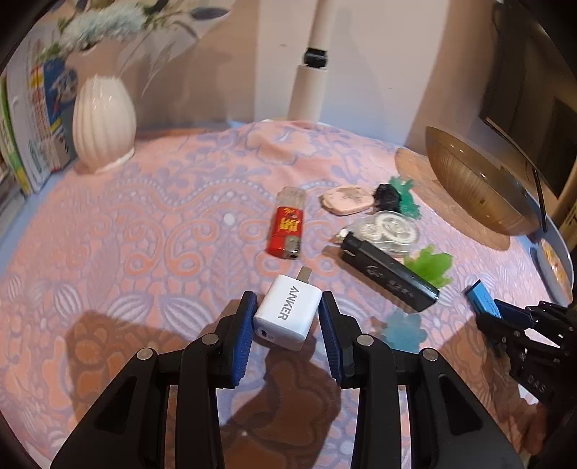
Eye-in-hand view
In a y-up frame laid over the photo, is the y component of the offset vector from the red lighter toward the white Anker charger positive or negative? Negative.
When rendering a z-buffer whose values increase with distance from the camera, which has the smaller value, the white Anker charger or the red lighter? The white Anker charger.
